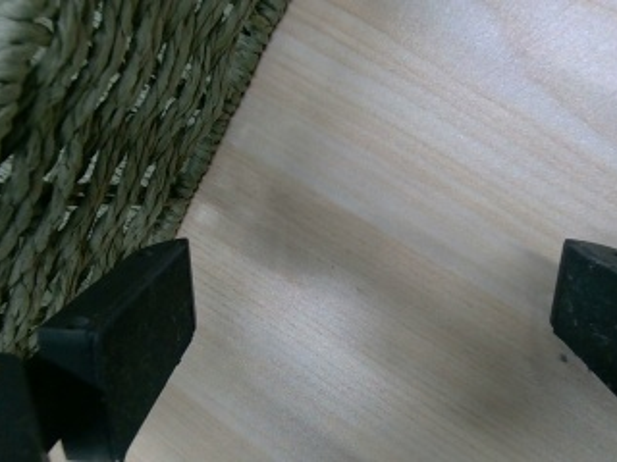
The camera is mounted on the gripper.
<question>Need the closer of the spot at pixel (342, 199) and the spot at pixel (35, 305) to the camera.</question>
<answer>When the spot at pixel (342, 199) and the spot at pixel (35, 305) are compared by distance to the camera, the closer is the spot at pixel (35, 305).</answer>
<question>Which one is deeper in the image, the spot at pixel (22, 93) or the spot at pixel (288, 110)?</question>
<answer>From the camera's viewpoint, the farther of the spot at pixel (288, 110) and the spot at pixel (22, 93) is the spot at pixel (288, 110).</answer>
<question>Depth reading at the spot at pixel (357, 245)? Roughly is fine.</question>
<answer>The depth of the spot at pixel (357, 245) is 5 inches.</answer>
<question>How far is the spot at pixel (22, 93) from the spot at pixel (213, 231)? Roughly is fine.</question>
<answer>Between the spot at pixel (22, 93) and the spot at pixel (213, 231), the distance is 3 inches.</answer>
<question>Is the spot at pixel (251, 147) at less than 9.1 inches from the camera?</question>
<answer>yes</answer>
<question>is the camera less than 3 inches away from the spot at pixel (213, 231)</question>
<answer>no</answer>
